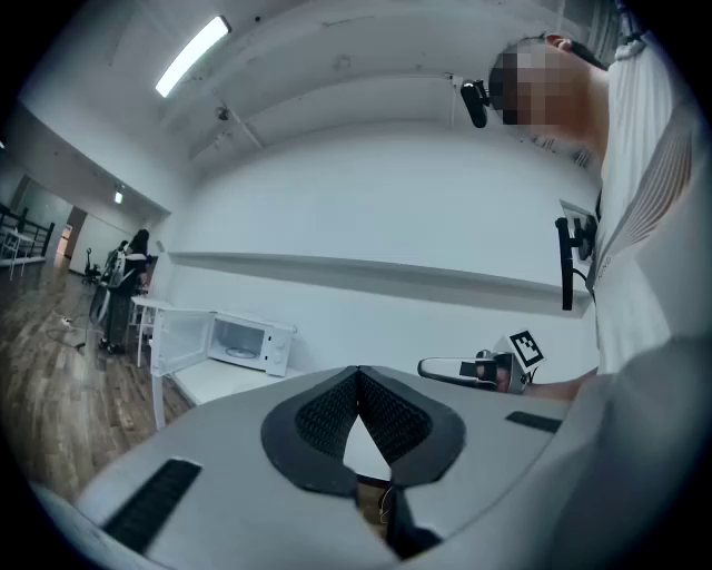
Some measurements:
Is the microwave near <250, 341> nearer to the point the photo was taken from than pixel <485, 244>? no
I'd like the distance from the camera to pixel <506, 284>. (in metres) 0.806 m
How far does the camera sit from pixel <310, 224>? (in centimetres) 110.0 cm
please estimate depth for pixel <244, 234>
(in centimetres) 127.2 cm
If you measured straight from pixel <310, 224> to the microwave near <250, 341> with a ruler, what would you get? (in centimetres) 88.4 cm
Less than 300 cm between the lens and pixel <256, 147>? yes
